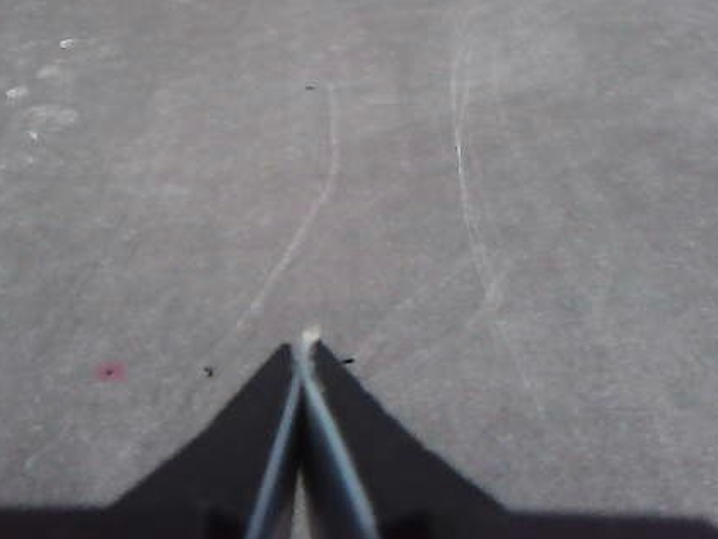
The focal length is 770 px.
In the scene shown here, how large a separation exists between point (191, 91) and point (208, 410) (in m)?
0.265

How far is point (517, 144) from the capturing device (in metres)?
0.436

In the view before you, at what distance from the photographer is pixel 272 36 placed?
55.3cm

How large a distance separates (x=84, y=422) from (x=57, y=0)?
0.460 meters

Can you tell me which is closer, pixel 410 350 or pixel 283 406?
pixel 283 406

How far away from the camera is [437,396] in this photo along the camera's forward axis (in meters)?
0.288

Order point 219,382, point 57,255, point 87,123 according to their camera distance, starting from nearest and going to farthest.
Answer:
1. point 219,382
2. point 57,255
3. point 87,123

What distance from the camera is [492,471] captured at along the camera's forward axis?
0.866ft

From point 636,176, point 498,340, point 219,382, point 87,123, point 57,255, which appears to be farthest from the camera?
point 87,123

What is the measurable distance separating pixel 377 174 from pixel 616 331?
148 mm

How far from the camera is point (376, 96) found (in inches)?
18.87

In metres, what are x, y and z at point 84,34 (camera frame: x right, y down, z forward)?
(-0.203, -0.174, 0.548)

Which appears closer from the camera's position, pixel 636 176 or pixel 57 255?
pixel 57 255

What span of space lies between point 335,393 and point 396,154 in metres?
0.325

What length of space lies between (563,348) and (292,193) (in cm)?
15.5

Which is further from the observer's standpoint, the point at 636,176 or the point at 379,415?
the point at 636,176

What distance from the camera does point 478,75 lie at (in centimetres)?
50.6

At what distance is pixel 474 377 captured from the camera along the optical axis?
296 mm

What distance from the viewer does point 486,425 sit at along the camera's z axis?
27.9 cm

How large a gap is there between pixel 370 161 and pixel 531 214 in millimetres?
90

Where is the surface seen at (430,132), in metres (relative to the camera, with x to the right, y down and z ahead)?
(0.042, -0.080, 0.444)

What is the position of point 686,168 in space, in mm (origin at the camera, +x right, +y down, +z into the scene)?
(173, -54, 420)

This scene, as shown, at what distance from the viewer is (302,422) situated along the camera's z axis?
11.4 centimetres
